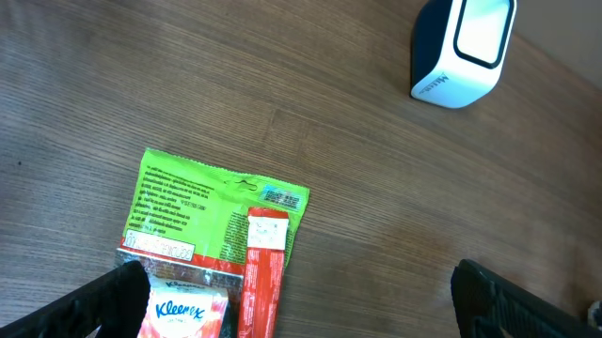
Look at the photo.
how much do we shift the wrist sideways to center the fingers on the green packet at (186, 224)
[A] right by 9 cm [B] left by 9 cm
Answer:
[B] left by 9 cm
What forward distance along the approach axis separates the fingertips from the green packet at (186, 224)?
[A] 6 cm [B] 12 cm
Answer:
[B] 12 cm
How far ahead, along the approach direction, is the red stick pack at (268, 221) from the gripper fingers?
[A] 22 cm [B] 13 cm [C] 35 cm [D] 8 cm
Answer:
[B] 13 cm
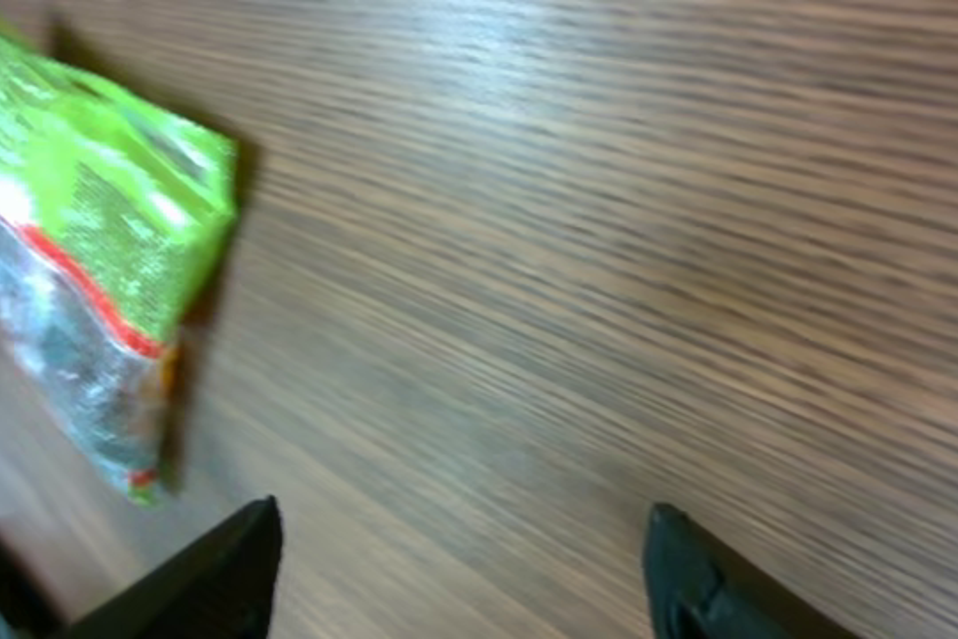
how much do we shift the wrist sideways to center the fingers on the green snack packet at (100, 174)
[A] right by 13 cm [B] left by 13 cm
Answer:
[B] left by 13 cm
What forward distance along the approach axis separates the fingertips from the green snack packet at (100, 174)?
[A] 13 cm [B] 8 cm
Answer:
[A] 13 cm
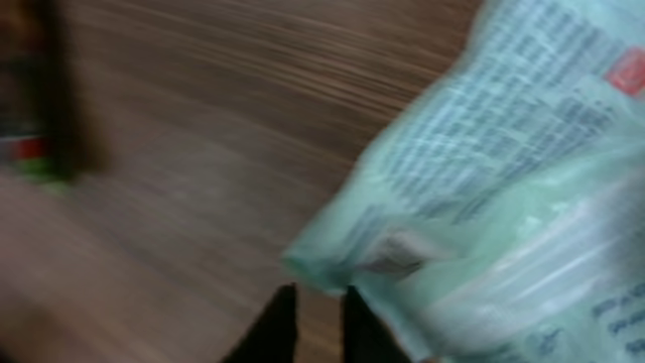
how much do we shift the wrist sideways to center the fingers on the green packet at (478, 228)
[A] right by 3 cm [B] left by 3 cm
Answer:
[A] right by 3 cm
